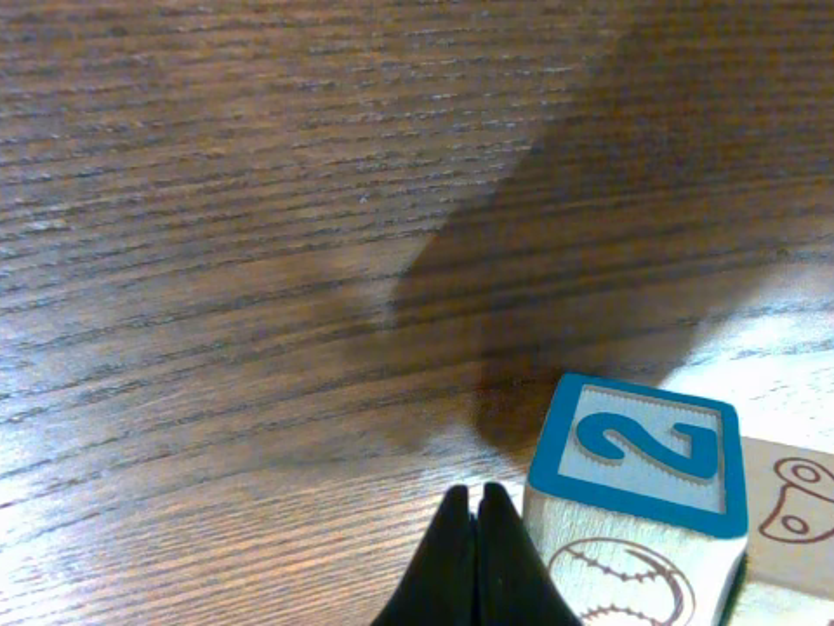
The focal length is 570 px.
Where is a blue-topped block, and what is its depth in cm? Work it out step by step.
Pixel: (638, 454)
Endpoints: (544, 426), (743, 475)
Apparent size = √((743 − 544)² + (475 − 426)²) = 205 px
Actual size ≈ 3.0 cm
Distance = focal length × actual size / apparent size = 570 × 3.0 / 205 = 8.3 cm
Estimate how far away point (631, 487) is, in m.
0.08
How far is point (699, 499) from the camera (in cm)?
7.8
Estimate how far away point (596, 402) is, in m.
0.09
